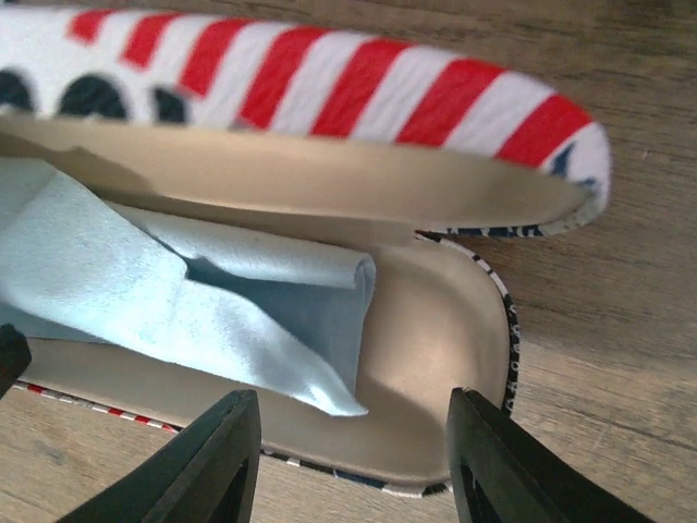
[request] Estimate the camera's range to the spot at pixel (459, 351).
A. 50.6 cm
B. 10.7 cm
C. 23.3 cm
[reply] B. 10.7 cm
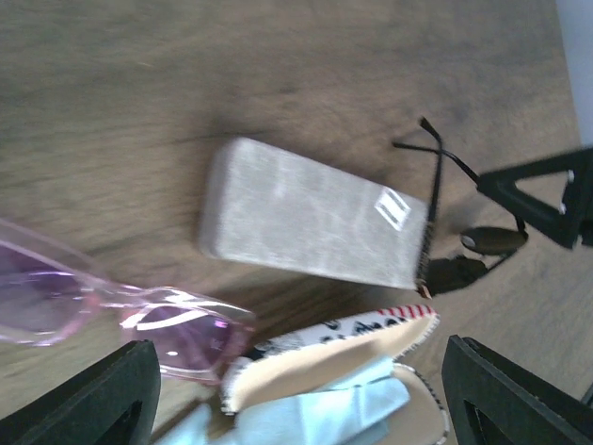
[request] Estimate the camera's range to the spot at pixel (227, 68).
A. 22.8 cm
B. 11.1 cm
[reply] A. 22.8 cm
